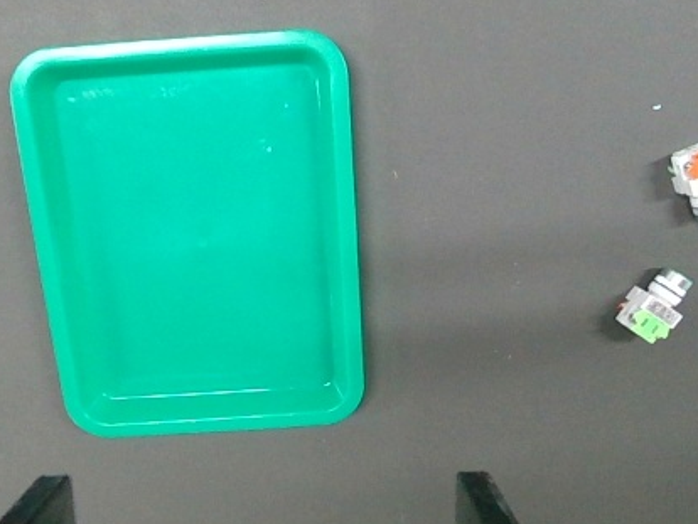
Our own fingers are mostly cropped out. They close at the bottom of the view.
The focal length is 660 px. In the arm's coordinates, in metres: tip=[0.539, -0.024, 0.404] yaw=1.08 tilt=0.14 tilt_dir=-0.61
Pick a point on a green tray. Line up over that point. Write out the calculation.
Green tray: at (189, 160)
Going straight down, the gripper lands at: (303, 237)
Offset right in the picture ≈ -0.094 m
Offset up in the picture ≈ 0.067 m
Picture right, in the arm's axes = (cos(yaw), sin(yaw)) = (cos(1.08), sin(1.08)) = (0.471, 0.882)
Picture up, in the arm's axes = (-sin(yaw), cos(yaw)) = (-0.882, 0.471)
Move = offset right × picture right + offset up × picture up = -0.094 × (0.471, 0.882) + 0.067 × (-0.882, 0.471) = (-0.103, -0.051) m
Target = tip + move = (0.539, -0.024) + (-0.103, -0.051) = (0.436, -0.075) m
Distance to move = √((-0.103)² + (-0.051)²) = 0.115 m
Lined up to begin with (within 0.02 m)? 0.115 ≥ 0.02, so no
